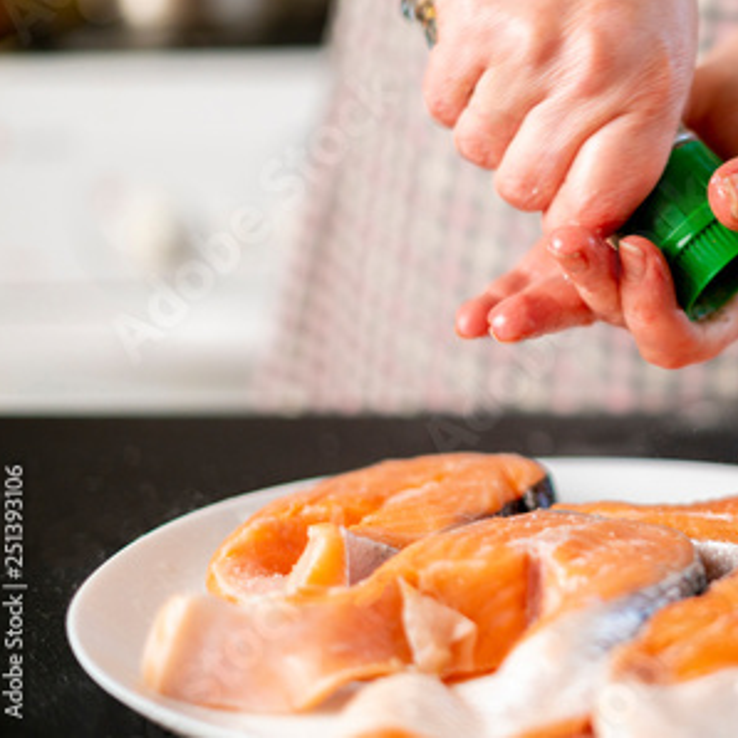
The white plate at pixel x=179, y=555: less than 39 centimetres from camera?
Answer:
No
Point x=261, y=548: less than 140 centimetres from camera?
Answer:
Yes
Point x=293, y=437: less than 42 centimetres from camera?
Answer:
No
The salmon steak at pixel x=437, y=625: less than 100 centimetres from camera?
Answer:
Yes
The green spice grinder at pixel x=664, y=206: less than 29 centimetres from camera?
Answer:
No
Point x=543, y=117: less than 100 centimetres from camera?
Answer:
Yes
